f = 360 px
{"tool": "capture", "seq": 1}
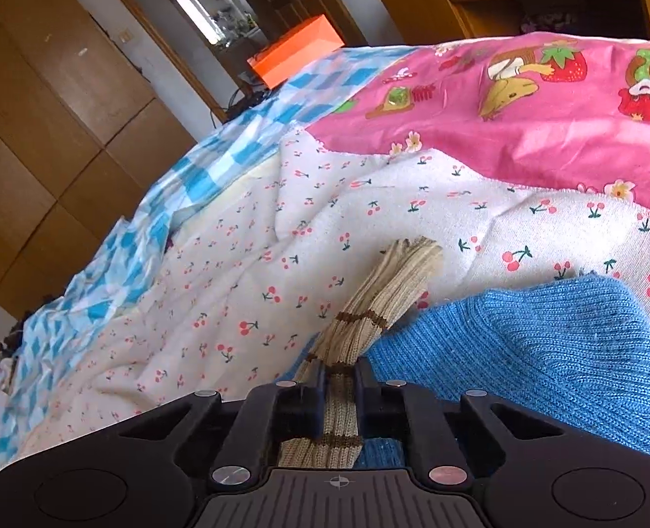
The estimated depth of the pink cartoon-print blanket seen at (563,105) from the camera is 22.5 cm.
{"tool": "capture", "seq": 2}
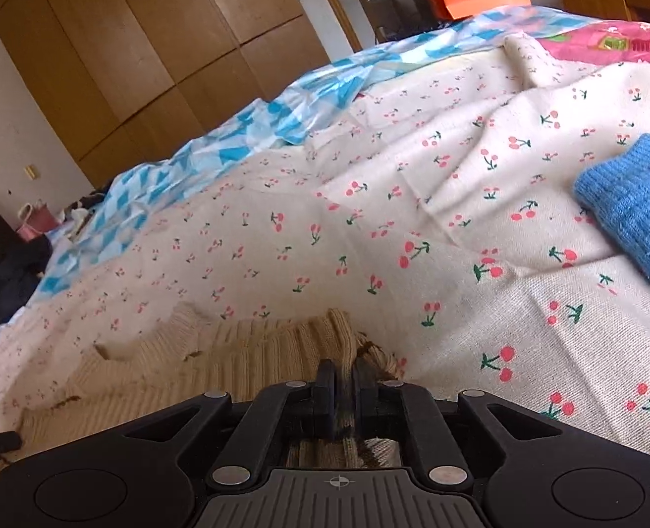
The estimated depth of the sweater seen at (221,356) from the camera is 19.0 cm.
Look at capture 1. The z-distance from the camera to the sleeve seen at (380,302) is 17.7 cm.
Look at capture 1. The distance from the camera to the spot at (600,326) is 12.1 cm.
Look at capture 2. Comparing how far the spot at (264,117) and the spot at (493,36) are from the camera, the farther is the spot at (264,117).
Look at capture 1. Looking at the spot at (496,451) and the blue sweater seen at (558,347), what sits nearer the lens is the spot at (496,451).
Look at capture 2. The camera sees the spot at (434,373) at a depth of 14.6 cm.
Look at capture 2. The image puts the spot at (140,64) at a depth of 171.3 cm.
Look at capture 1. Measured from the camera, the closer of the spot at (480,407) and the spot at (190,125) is the spot at (480,407).
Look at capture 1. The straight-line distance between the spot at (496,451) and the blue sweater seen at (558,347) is 9.0 cm.
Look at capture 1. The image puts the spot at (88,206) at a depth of 183.9 cm.
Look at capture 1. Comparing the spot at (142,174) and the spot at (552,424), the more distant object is the spot at (142,174).
